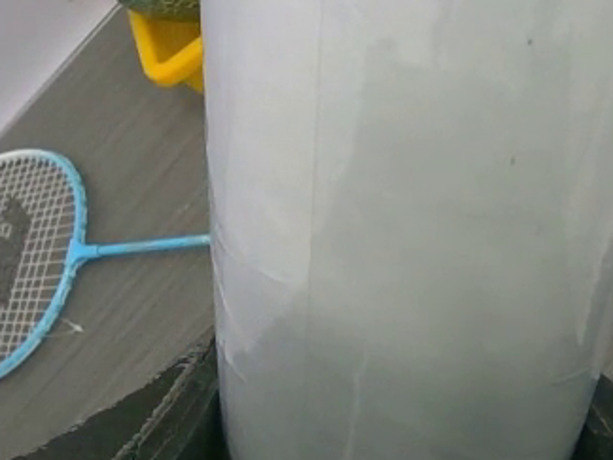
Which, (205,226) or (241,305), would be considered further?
(205,226)

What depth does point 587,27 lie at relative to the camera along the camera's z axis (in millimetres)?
60

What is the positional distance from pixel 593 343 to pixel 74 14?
0.671m

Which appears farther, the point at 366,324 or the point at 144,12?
the point at 144,12

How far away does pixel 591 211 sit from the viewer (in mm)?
69

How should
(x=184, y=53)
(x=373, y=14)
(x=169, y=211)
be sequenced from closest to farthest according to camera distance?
(x=373, y=14) < (x=184, y=53) < (x=169, y=211)

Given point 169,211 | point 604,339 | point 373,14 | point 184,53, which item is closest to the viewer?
point 373,14

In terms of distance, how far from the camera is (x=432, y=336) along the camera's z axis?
7.5 cm

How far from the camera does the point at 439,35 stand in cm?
6.2

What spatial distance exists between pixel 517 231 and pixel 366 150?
0.64 inches

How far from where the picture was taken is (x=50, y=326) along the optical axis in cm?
54.2

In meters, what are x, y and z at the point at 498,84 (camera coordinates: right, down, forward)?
(0.016, -0.012, 0.062)

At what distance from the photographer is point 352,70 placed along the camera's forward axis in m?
0.066

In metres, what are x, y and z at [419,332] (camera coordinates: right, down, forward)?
(0.012, 0.010, 0.075)

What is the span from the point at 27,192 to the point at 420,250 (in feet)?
1.939

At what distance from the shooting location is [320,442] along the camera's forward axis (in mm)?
87

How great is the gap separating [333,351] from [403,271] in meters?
0.014

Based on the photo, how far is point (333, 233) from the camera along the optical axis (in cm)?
7.4

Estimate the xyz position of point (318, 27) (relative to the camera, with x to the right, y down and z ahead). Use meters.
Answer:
(0.001, -0.018, 0.066)

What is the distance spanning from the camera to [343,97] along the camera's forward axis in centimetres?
6.8

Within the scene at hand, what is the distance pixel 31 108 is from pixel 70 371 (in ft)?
0.854

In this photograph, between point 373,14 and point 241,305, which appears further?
point 241,305
